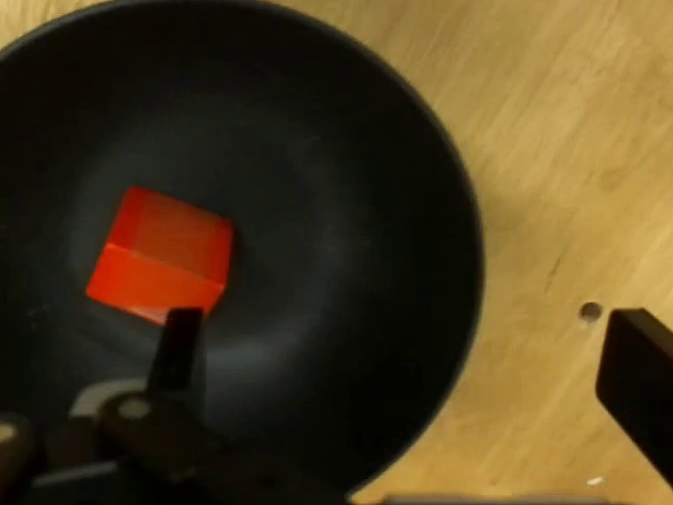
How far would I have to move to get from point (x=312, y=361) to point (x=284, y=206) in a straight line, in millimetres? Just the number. 59
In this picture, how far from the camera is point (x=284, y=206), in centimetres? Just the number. 26.0
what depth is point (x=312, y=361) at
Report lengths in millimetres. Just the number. 272
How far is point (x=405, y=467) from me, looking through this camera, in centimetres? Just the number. 31.3
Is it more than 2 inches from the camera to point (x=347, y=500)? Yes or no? Yes
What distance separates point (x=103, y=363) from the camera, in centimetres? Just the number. 26.8
